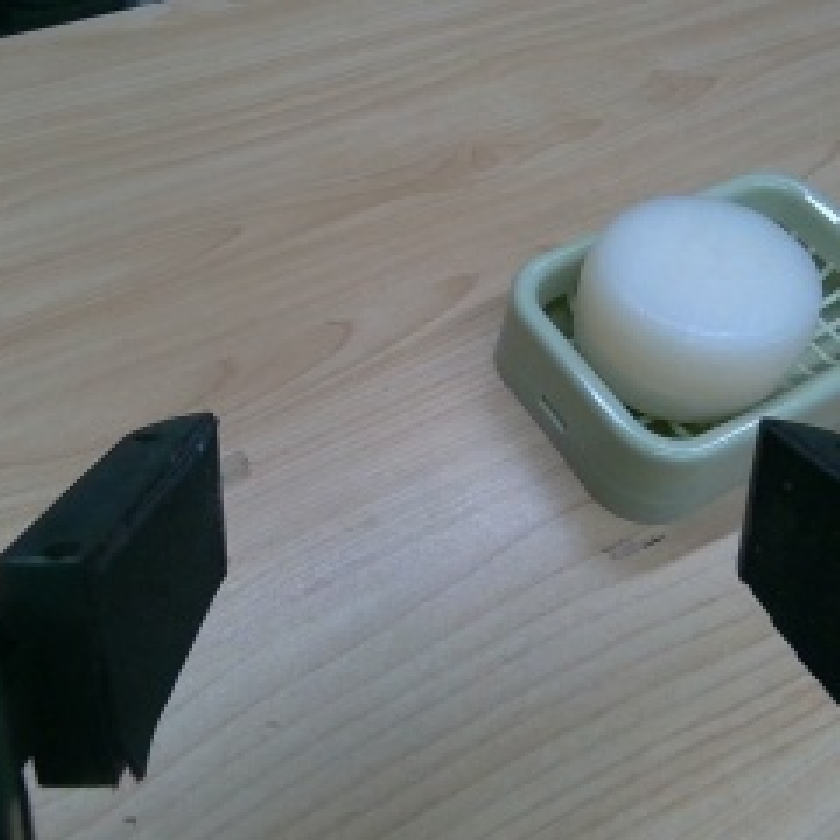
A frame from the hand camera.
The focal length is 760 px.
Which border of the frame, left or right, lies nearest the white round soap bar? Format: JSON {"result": "right"}
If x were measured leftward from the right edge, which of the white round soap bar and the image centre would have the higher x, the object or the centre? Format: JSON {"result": "the centre"}
